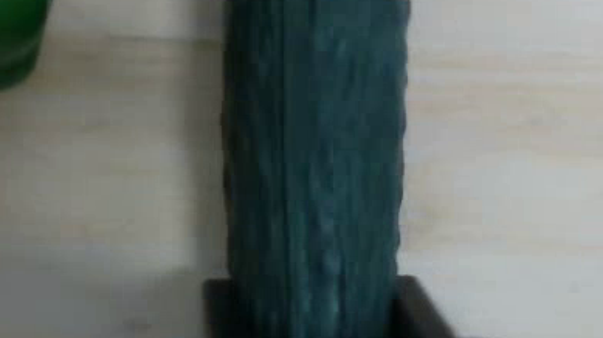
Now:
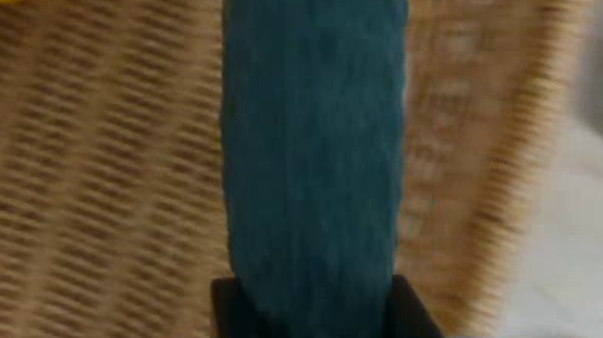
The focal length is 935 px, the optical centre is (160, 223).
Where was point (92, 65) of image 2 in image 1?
out of view
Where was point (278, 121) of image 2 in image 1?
moved
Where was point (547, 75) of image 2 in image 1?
out of view
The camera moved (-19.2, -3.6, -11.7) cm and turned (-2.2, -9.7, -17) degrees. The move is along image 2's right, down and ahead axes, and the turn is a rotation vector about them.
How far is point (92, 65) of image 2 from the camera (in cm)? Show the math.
In image 1: out of view, so can't triangulate
Depth by eye ≈ 34.7 cm
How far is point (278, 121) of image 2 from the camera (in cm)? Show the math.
In image 1: it moved, so can't triangulate
Depth by eye ≈ 16.9 cm
